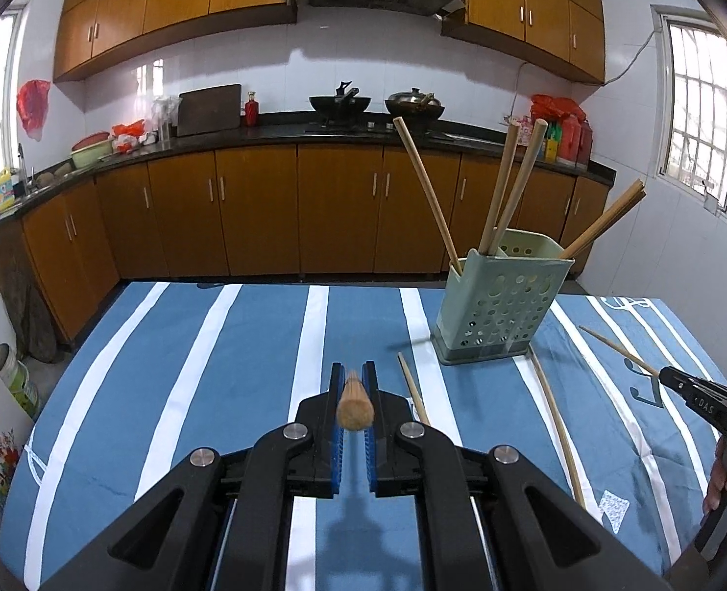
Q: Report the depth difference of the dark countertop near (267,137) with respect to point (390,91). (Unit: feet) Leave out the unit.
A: -1.3
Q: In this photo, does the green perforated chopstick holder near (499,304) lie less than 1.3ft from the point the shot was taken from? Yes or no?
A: yes
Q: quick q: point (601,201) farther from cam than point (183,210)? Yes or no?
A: yes
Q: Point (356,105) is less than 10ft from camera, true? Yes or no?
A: yes
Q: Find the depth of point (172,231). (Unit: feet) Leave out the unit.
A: 4.3
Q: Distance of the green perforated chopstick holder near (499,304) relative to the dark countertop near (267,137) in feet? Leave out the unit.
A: 4.1
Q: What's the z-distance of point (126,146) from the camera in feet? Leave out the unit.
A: 4.2
